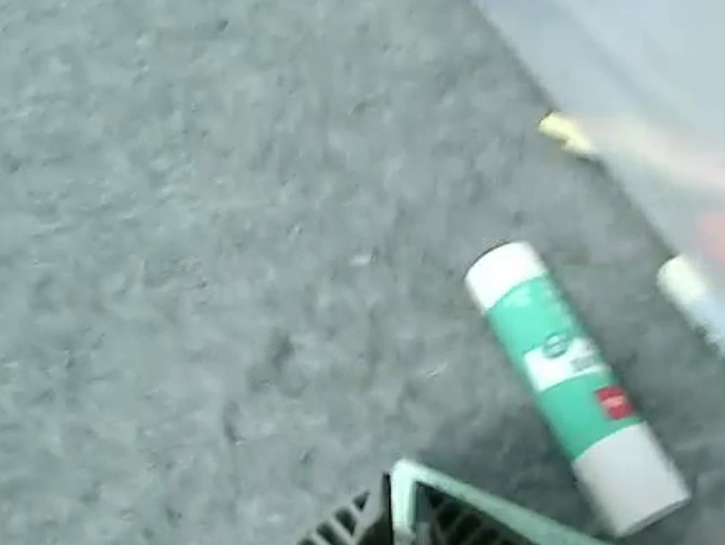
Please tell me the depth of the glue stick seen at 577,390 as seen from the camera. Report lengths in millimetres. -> 185mm
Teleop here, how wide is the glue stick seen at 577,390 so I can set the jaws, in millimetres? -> 20mm
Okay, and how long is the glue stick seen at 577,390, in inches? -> 3.2in
